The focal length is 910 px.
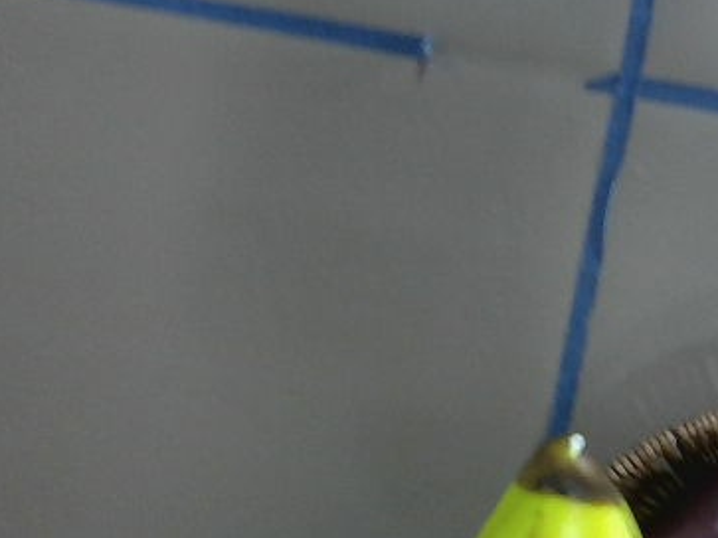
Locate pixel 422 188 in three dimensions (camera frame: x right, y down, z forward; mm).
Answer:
(29, -36, 413)

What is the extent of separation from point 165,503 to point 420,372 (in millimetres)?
139

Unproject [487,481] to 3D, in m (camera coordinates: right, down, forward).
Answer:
(0.059, 0.097, 0.414)

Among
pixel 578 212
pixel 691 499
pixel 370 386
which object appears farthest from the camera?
pixel 370 386

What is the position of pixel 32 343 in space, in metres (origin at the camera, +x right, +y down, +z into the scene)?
(-0.155, 0.035, 0.458)

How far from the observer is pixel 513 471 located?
0.411 meters

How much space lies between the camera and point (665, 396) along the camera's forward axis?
394 mm

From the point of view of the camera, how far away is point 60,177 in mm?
450

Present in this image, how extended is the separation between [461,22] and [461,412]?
17.5 cm

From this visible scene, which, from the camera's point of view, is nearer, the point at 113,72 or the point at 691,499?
the point at 691,499

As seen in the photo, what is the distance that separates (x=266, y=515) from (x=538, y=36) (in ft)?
0.833

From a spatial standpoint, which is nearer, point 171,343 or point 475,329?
point 475,329

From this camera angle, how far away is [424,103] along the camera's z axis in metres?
0.410

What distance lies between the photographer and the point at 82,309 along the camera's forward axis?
1.482ft

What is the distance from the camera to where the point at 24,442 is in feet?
1.517

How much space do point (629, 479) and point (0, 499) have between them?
0.991ft

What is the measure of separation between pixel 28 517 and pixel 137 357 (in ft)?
0.320

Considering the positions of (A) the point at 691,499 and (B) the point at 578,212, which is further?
(B) the point at 578,212

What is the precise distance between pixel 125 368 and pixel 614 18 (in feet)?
0.909

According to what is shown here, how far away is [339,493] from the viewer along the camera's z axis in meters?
0.430

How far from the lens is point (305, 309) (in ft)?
1.405

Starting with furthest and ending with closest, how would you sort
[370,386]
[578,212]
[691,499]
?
1. [370,386]
2. [578,212]
3. [691,499]

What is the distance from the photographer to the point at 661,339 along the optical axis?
0.393m
